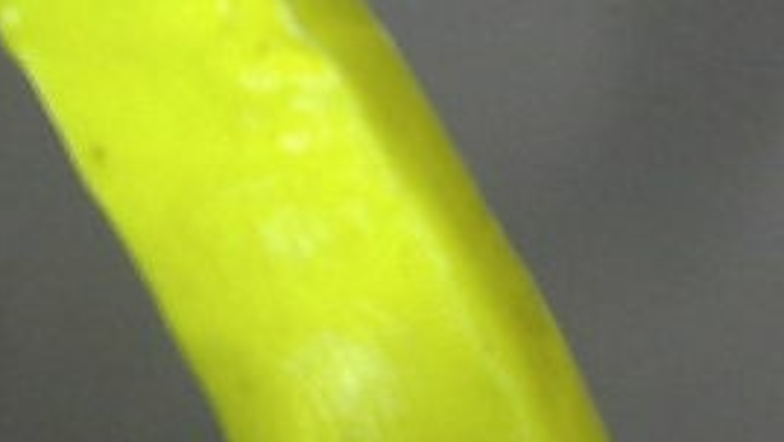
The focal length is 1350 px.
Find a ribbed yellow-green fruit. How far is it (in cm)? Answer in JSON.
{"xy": [364, 332], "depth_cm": 13.0}
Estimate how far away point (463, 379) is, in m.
0.12
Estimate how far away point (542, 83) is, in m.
0.35
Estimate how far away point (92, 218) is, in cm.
44.0
